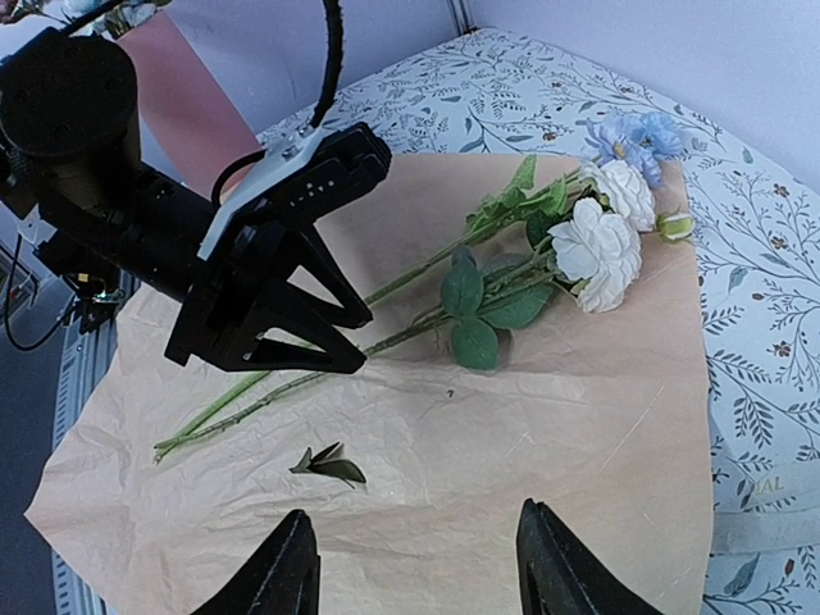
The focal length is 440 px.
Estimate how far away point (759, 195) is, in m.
0.31
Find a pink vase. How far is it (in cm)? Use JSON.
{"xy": [195, 122], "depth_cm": 46.4}
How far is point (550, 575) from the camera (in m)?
0.07
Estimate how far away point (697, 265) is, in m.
0.29
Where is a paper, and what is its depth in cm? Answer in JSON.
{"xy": [587, 426], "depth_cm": 24.9}
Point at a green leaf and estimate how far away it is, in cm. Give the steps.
Location: (474, 340)
Edges: (475, 318), (475, 368)
Span in pixels = 368 - 318 = 50 px
True span ≈ 3.5 cm
Distance = focal length × true span / span in pixels = 440 × 3.5 / 50 = 30.8 cm
